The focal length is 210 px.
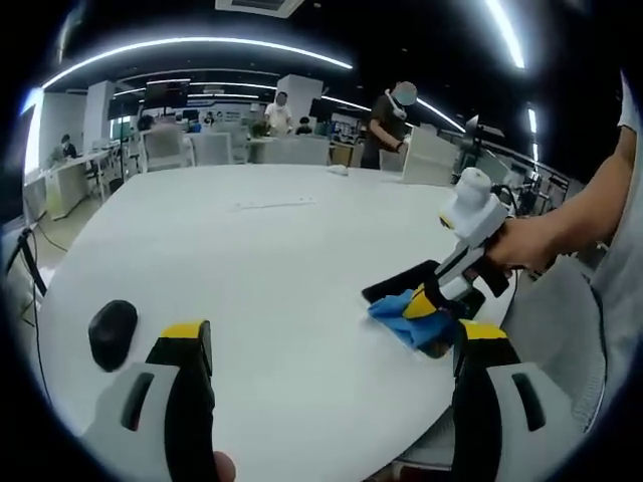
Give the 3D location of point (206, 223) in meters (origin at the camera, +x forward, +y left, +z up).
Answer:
(0.486, 0.326, 0.043)

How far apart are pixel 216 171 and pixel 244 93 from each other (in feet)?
15.112

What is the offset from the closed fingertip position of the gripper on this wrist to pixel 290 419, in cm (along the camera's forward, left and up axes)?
(2.9, 3.8, -12.8)

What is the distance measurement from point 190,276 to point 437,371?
413 millimetres

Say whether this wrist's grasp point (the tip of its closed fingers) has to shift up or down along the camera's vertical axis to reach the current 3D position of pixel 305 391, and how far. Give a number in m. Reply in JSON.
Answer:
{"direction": "down", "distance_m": 0.113}

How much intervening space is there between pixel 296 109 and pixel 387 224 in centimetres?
451.3

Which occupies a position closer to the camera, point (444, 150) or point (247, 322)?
point (247, 322)

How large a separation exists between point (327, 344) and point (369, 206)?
0.653 metres

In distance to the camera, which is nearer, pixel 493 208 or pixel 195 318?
pixel 493 208

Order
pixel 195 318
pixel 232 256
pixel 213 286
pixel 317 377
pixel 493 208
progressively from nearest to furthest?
pixel 493 208
pixel 317 377
pixel 195 318
pixel 213 286
pixel 232 256

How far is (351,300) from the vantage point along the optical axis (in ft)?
1.100

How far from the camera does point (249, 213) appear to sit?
0.589m

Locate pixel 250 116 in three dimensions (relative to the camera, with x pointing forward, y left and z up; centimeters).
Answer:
(440.4, 202.0, 307.2)

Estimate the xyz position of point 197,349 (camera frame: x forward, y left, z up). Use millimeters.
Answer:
(70, 58, -48)

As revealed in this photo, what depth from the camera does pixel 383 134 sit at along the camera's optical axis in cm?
160.5

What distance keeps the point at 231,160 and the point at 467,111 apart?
5.386 meters

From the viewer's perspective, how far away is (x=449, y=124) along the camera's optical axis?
14.646 ft

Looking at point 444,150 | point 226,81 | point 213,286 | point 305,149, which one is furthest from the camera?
point 226,81

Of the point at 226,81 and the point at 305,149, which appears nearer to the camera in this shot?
the point at 305,149

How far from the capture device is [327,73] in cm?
384.6

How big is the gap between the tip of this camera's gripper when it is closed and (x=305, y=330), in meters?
0.161

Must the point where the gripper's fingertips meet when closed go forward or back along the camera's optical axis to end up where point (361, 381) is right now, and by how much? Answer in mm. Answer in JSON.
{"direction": "forward", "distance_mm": 82}

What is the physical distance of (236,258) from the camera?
0.384m

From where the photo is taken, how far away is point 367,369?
223mm

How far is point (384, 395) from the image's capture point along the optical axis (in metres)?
0.190

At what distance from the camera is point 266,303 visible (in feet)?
0.977

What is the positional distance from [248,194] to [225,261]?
451 mm
